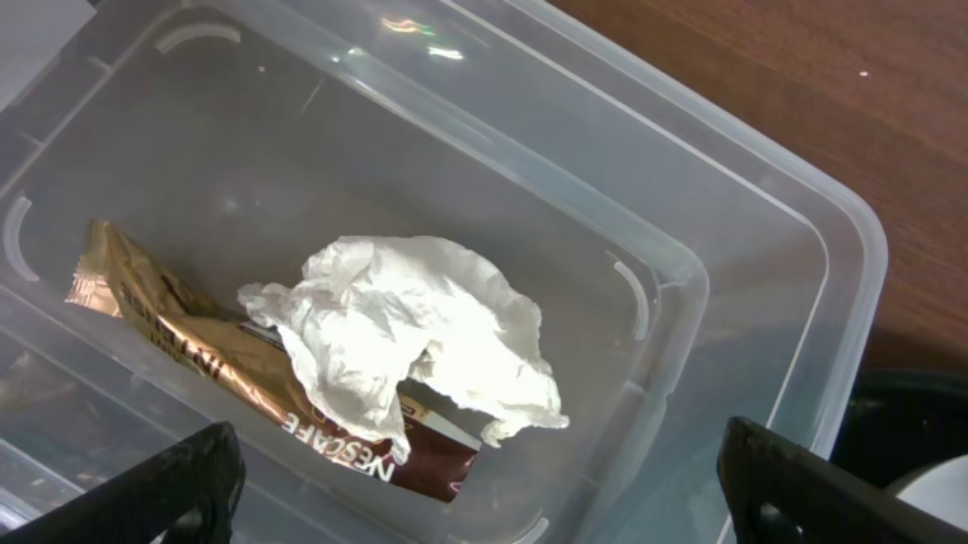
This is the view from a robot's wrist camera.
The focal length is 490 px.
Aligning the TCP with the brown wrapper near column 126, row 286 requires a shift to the left.
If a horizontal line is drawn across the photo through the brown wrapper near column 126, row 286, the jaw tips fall below it.
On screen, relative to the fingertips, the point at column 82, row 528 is lower.
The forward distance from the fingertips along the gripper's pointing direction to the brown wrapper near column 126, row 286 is 9.4 centimeters.
